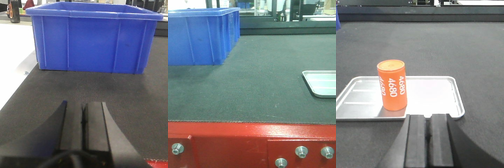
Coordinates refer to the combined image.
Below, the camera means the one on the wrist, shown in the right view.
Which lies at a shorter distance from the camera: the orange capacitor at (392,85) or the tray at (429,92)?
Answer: orange capacitor
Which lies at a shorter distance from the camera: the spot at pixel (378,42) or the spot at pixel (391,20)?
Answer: spot at pixel (378,42)
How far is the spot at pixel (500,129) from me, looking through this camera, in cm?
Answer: 27.6
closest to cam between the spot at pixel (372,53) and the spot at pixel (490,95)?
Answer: spot at pixel (490,95)
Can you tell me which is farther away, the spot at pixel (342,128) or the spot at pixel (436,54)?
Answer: spot at pixel (436,54)
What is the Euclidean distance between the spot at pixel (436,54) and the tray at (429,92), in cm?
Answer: 23.1
